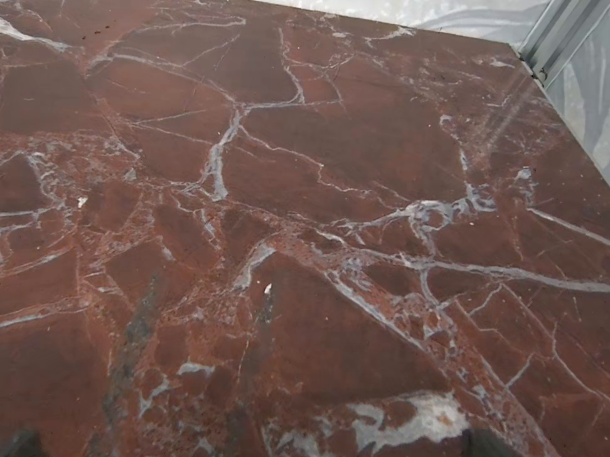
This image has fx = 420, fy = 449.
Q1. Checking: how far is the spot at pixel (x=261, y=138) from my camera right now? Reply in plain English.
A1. Its depth is about 0.264 m.

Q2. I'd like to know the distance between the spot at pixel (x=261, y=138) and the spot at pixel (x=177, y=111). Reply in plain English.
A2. Around 0.056 m, point to point.

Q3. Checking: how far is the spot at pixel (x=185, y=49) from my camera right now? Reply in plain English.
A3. Approximately 0.300 m.

